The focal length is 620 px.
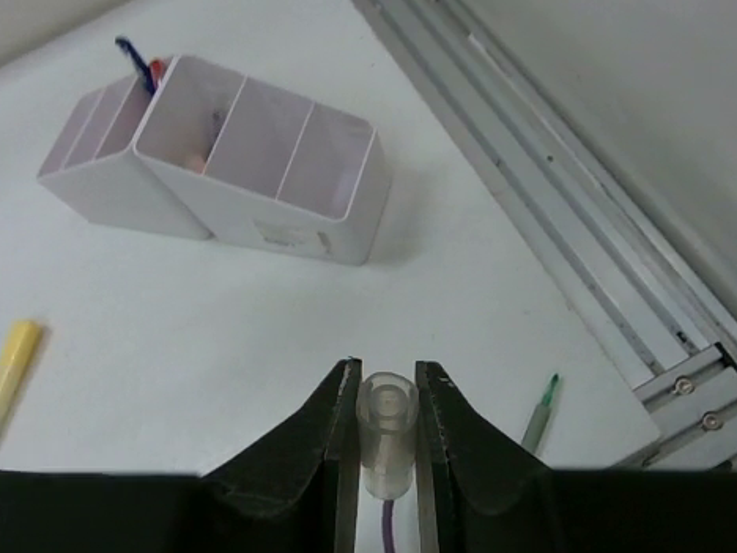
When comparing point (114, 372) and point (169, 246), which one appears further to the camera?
point (169, 246)

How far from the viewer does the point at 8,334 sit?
0.541 m

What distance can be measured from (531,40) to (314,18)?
0.229 m

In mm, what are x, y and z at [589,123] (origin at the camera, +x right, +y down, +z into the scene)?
(198, -136, 548)

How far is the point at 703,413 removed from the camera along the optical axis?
0.421 meters

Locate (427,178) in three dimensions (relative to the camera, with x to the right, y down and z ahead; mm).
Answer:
(51, -84, 535)

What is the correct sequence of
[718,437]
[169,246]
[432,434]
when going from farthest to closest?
[169,246] → [718,437] → [432,434]

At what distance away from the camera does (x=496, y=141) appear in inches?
21.98

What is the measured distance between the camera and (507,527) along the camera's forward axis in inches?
1.69

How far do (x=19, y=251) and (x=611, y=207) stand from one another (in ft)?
1.792

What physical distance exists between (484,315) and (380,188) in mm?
135

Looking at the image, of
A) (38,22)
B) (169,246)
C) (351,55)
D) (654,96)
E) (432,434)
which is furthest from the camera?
(38,22)

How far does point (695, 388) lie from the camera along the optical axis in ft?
1.412

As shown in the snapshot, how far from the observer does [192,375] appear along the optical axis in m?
0.502

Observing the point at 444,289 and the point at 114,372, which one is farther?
the point at 114,372

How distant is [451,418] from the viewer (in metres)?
0.102

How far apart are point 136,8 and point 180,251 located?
0.347 meters

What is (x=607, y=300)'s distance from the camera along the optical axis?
47.1 centimetres

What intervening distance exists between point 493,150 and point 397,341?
0.660 feet

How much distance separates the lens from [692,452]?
41.3 centimetres

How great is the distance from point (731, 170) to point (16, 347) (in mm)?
573

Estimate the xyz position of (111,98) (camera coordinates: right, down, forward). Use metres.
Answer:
(-0.216, -0.149, 0.527)

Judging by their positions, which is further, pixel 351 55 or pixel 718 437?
pixel 351 55
